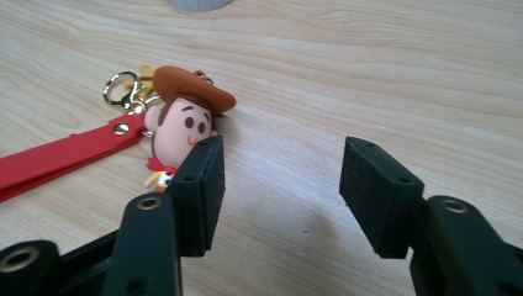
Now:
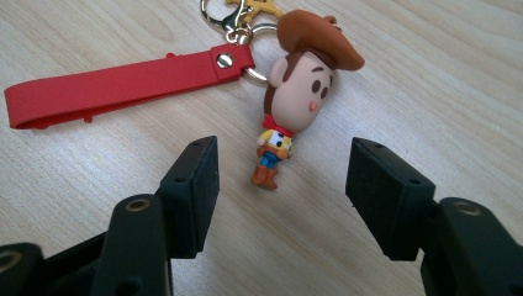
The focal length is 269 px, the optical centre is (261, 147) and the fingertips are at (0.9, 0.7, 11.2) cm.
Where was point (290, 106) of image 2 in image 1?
[169, 144]
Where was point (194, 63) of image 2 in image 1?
[93, 136]
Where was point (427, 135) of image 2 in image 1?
[321, 148]
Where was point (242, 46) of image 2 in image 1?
[137, 114]
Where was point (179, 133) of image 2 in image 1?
[81, 202]
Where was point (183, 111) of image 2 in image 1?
[85, 181]
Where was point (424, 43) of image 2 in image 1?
[299, 80]
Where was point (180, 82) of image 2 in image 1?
[79, 154]
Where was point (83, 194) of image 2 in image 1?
out of view
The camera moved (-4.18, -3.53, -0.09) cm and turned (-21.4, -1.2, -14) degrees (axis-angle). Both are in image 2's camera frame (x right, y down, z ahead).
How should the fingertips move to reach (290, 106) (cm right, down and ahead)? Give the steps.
Same point in image 1: (169, 144)
Lens distortion: small
With the camera's turn undone = (169, 144) rotated by (21.4, 1.2, 14) degrees = (184, 15)
Parallax in x = 184 - 290 = -106 px
Pixels from centre = 184 - 261 = -77 px
Depth = (focal length · move right - pixels from centre · move ahead) / parallax = (269 · (-4.18) - (-77) · (-0.09)) / (-106) = (-1124.42 - 6.93) / (-106) = -1131.35 / (-106) = 10.7 cm
Right of the camera = (x - centre x) · depth / focal length = (290 - 261) · 10.7 / 269 = 1.2 cm
Down from the camera = (y - centre y) · depth / focal length = (106 - 147) · 10.7 / 269 = -1.6 cm
From the fingertips = (right, down, depth) - fingertips = (1.2, -1.6, 10.7) - (0.9, 0.7, 11.2) = (0.3, -2.3, -0.5) cm
Is that point where the fingertips would close? no
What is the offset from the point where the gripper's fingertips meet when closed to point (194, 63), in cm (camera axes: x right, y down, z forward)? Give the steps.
Same point in image 1: (93, 136)
Lens distortion: small
With the camera's turn undone = (93, 136) rotated by (21.4, 1.2, 14) degrees = (102, -16)
Parallax in x = 102 - 194 = -92 px
Pixels from centre = 102 - 261 = -159 px
Depth = (focal length · move right - pixels from centre · move ahead) / parallax = (269 · (-4.18) - (-159) · (-0.09)) / (-92) = (-1124.42 - 14.31) / (-92) = -1138.73 / (-92) = 12.4 cm
Right of the camera = (x - centre x) · depth / focal length = (194 - 261) · 12.4 / 269 = -3.1 cm
Down from the camera = (y - centre y) · depth / focal length = (63 - 147) · 12.4 / 269 = -3.9 cm
From the fingertips = (right, down, depth) - fingertips = (-3.1, -3.9, 12.4) - (0.9, 0.7, 11.2) = (-4.0, -4.6, 1.2) cm
Is that point where the fingertips would close? no
